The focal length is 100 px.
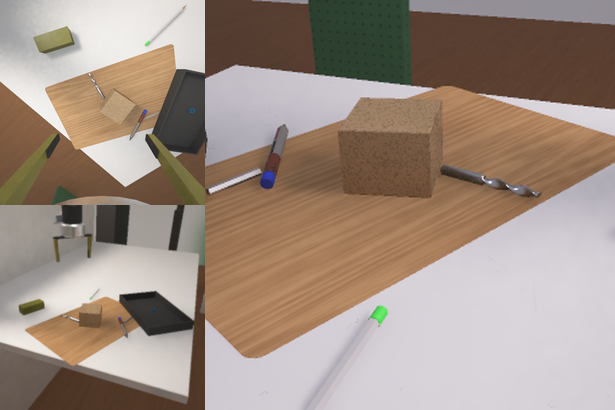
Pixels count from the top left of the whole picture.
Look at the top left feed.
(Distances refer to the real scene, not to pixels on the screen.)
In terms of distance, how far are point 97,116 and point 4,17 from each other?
0.38 metres

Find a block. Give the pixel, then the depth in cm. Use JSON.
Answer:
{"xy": [54, 40], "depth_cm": 26.6}

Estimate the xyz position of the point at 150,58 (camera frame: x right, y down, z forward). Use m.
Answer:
(0.144, -0.133, 0.313)

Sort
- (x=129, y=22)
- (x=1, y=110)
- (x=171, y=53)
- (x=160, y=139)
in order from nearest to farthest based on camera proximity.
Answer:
1. (x=129, y=22)
2. (x=171, y=53)
3. (x=160, y=139)
4. (x=1, y=110)

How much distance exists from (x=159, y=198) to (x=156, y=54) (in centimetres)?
272.9

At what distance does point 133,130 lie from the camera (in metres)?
0.38

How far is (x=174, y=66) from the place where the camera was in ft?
1.05

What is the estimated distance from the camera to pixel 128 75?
1.073ft

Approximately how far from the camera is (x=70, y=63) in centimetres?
31.3

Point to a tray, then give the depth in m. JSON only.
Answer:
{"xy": [179, 120], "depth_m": 0.379}

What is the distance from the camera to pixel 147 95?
0.35 meters

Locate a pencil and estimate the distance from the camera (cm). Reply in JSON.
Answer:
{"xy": [164, 26], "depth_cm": 28.1}

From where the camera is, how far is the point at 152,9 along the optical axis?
275mm

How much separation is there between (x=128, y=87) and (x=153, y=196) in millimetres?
2582

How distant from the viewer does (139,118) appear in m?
0.38

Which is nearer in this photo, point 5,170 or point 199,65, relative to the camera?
point 199,65

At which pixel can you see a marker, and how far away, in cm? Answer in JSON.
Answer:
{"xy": [138, 124], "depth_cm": 37.0}

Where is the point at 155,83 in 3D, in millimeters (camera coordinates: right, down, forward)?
(173, -63, 337)

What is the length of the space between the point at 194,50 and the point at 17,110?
175.1 cm

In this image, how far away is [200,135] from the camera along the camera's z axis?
38.6cm

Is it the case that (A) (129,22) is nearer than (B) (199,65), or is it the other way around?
(A) (129,22)

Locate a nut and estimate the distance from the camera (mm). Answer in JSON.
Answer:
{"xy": [192, 111], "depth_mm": 364}

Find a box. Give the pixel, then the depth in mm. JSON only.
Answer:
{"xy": [116, 105], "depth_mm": 296}
